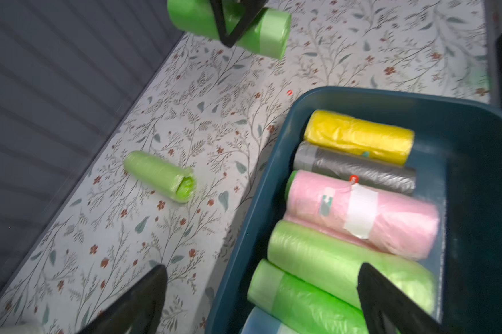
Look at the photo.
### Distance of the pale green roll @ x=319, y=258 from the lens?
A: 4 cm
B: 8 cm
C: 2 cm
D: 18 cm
D: 18 cm

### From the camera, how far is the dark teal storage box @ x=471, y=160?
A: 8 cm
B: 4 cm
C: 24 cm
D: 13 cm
C: 24 cm

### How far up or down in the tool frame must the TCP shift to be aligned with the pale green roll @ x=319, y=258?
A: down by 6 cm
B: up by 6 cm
A: down by 6 cm

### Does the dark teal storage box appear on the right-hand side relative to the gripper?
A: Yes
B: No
A: Yes

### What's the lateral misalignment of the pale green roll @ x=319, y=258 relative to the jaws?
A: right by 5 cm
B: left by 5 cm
A: right by 5 cm

